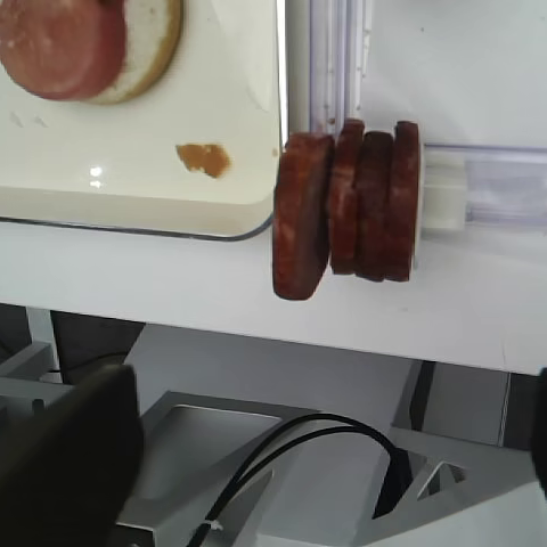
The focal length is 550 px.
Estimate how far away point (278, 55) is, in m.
0.217
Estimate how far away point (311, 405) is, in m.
0.534
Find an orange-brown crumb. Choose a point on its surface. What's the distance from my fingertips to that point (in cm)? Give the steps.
Where the fingertips would meet: pixel (337, 409), depth ≈ 11.9 cm
Orange-brown crumb: pixel (204, 158), depth ≈ 26.0 cm
Forward = object depth − fingertip depth = 26.0 − 11.9 = 14.1 cm
Right of the fingertips ≈ -6.2 cm
Down from the fingertips ≈ -7.8 cm
Distance = √(forward² + right² + down²) = √(14.1² + (-6.2)² + (-7.8)²) = 17.3 cm
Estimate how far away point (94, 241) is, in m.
0.293
